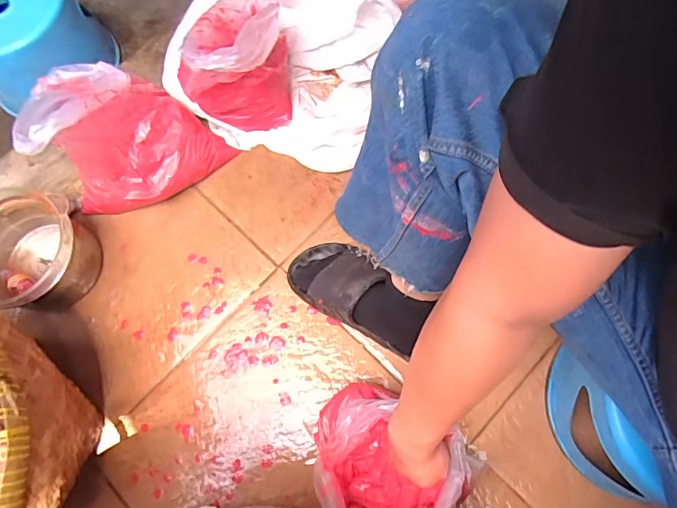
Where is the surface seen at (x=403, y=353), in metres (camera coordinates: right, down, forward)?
(0.093, 0.142, 0.649)

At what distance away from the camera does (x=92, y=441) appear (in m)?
0.640

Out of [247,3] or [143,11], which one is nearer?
[247,3]

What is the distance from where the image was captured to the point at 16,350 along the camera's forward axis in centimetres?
52.0

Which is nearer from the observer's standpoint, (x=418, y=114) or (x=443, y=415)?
(x=418, y=114)

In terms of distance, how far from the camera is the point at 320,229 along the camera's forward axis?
28.90 inches

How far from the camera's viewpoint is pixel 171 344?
70.0cm

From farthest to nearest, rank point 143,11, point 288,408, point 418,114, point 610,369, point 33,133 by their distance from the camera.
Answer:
point 143,11, point 288,408, point 33,133, point 610,369, point 418,114

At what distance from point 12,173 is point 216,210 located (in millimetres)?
306

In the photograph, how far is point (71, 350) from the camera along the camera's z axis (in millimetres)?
711

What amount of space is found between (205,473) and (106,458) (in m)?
0.143

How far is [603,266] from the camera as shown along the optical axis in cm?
27.1

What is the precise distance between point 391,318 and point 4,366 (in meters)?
0.425

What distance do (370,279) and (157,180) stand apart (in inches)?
14.15

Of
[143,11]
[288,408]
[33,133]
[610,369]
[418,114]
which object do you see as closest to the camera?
[418,114]

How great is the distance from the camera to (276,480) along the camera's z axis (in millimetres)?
643

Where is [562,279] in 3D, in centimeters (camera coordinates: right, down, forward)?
(14.1, 1.6, 28.1)

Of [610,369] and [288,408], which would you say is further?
[288,408]

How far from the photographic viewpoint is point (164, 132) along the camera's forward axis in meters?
0.707

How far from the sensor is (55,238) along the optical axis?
0.730 metres

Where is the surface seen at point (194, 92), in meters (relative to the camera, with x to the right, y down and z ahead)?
(-0.203, -0.229, 0.667)

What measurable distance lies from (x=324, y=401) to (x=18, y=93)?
0.713 metres

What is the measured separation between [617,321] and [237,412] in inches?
20.16
